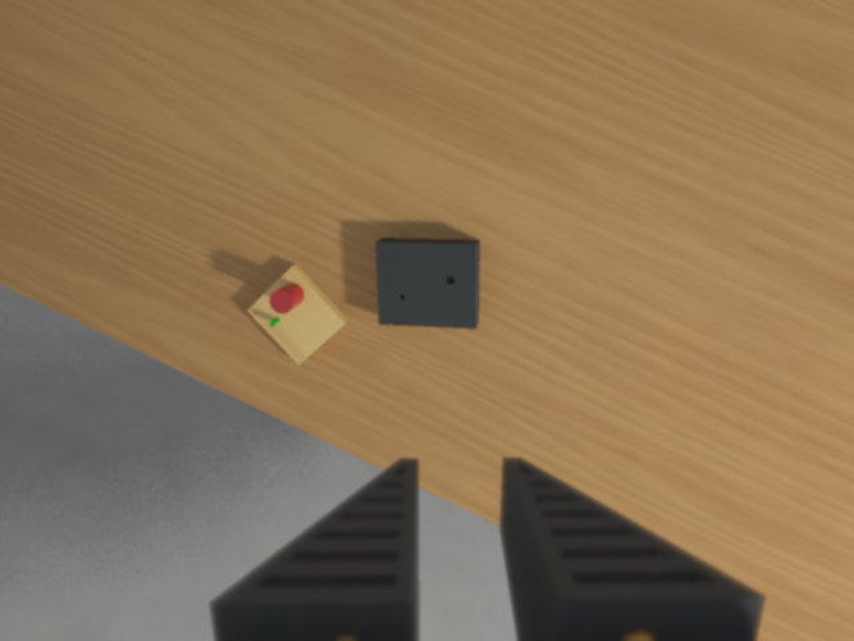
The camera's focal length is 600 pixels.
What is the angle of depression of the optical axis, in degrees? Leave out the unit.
69

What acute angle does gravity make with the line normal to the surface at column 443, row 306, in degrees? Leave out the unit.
0

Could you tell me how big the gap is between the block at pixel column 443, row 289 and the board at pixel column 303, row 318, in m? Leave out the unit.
0.033

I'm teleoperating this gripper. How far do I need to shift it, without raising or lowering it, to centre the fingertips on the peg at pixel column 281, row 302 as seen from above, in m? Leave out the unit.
0.195

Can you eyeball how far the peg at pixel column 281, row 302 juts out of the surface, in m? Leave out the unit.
0.025

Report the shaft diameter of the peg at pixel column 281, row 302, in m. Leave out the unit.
0.020

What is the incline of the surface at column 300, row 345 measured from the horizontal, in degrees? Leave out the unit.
0

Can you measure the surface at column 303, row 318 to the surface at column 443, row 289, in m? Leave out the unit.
0.127

